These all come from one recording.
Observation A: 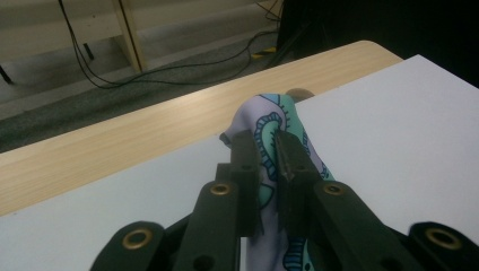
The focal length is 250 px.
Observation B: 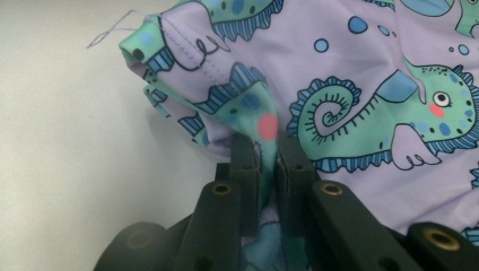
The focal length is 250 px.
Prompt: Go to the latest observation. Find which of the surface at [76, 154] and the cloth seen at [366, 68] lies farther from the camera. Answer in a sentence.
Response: The more distant is the surface at [76, 154].

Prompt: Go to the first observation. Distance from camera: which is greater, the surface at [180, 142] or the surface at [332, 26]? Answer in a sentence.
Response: The surface at [332, 26] is more distant.

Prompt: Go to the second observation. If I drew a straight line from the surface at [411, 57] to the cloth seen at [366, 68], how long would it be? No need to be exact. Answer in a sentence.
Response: That's roughly 0.06 m.

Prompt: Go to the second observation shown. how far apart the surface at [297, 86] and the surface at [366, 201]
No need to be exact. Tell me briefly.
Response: Roughly 0.05 m.

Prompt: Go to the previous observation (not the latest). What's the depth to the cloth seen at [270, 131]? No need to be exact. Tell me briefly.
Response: 0.12 m from the camera.

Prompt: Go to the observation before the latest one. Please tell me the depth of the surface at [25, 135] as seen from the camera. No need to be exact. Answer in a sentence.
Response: Its depth is about 1.07 m.

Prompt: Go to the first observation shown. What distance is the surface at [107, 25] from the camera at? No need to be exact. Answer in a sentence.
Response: The surface at [107, 25] sits about 1.12 m away.

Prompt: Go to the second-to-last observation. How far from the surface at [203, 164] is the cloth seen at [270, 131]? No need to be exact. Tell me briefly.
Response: About 0.16 m, straight-line.

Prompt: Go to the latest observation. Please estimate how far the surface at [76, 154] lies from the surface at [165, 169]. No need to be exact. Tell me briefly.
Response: Looks like 0.05 m.

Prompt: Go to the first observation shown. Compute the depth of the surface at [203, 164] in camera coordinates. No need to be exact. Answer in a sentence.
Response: I'd say 0.26 m.

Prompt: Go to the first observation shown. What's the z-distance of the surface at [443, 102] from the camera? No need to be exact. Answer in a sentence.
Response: It's about 0.35 m away.

